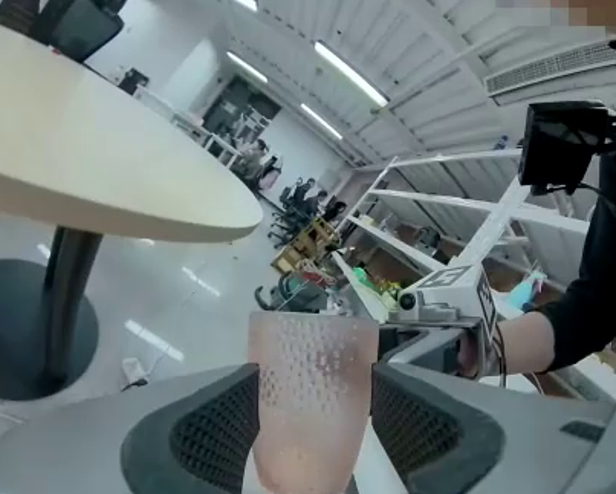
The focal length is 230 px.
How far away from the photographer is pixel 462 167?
1638 mm

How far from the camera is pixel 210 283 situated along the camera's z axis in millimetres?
1516

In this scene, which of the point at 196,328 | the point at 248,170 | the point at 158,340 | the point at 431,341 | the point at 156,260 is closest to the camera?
the point at 431,341

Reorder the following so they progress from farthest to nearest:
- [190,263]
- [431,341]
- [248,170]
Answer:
[248,170]
[190,263]
[431,341]

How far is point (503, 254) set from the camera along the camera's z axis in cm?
132.7

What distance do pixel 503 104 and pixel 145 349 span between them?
9.979 ft

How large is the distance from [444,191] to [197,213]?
265.1 cm

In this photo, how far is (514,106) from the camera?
1.380 m

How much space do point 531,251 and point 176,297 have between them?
2.051m

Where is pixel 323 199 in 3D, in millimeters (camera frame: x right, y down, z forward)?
(304, -957, 4582)

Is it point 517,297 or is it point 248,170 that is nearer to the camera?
point 517,297

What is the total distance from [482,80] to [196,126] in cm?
289.4

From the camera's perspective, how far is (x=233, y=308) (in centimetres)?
146.0

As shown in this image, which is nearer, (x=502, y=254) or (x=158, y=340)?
(x=158, y=340)

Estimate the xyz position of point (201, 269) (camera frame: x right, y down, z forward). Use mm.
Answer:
(-767, 162, 1574)

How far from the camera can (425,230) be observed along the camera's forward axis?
1546 millimetres

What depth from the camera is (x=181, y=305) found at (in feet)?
3.764

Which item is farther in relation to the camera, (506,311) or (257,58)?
(257,58)

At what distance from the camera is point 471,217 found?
126.7 centimetres

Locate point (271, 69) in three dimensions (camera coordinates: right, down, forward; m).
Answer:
(-0.897, -4.196, 4.690)

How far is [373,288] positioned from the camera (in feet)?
5.836

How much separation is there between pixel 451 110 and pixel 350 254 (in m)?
2.335

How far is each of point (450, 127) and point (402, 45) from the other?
1319 mm
